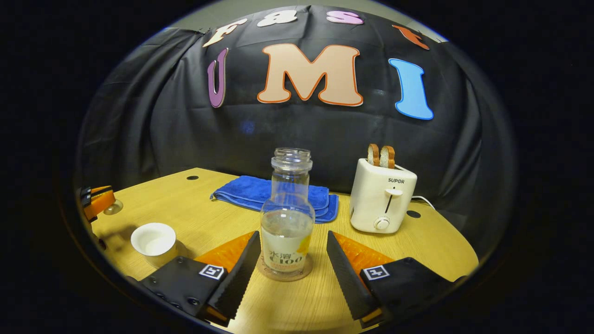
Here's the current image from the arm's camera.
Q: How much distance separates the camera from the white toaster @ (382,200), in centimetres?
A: about 25.4 cm
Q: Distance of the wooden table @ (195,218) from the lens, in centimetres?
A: about 28.6 cm
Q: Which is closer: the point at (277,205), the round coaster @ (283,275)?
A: the point at (277,205)
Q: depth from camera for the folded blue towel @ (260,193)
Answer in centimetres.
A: about 43.9 cm
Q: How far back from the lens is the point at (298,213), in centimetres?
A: about 13.7 cm
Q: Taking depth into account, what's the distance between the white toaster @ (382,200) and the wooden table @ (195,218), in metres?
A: about 0.427 m
